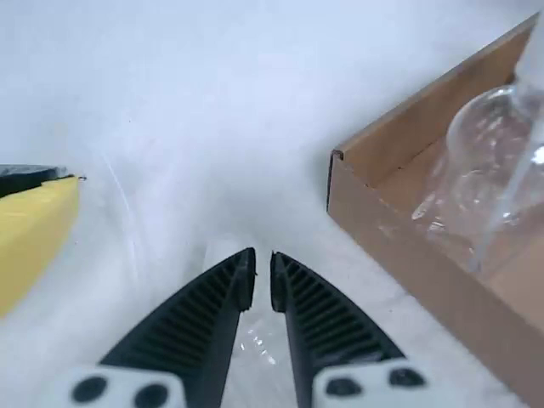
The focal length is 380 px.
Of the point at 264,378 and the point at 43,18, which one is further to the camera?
the point at 43,18

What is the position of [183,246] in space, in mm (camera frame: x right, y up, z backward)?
(-51, -22, -200)

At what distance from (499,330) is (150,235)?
164mm

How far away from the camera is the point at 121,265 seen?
0.195 meters

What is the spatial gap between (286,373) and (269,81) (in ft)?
0.588

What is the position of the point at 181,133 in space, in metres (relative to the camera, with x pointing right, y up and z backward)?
(-0.061, 0.043, -0.235)

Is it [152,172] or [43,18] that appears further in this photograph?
[43,18]

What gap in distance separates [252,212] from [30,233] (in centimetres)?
11.0

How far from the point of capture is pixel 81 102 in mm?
248

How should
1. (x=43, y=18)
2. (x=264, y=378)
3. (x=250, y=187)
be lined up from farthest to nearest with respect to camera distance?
(x=43, y=18) → (x=250, y=187) → (x=264, y=378)

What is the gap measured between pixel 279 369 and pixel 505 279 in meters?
0.116

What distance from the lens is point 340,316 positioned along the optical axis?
0.325 feet

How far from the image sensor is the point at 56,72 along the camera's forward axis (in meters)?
0.261

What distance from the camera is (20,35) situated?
0.922 ft

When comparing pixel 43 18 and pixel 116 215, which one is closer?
pixel 116 215

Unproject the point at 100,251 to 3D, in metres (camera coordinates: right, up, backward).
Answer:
(-0.093, -0.024, -0.199)

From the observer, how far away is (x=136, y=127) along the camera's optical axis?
0.779ft

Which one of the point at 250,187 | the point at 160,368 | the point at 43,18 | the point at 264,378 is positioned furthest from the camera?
the point at 43,18

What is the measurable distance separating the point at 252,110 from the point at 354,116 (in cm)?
6.4

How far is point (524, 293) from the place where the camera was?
0.598 ft

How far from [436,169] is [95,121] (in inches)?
8.12

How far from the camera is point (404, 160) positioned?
8.34 inches

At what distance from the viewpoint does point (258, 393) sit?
0.165m
